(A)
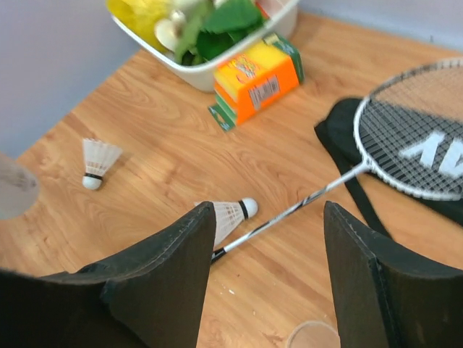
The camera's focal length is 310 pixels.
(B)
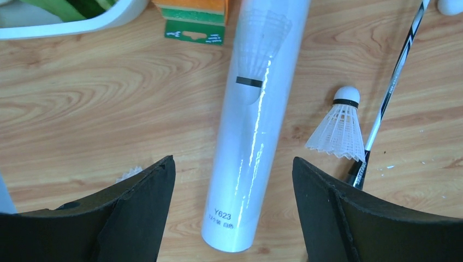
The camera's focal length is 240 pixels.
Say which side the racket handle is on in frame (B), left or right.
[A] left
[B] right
[B] right
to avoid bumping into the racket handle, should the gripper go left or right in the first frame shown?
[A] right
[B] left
[B] left
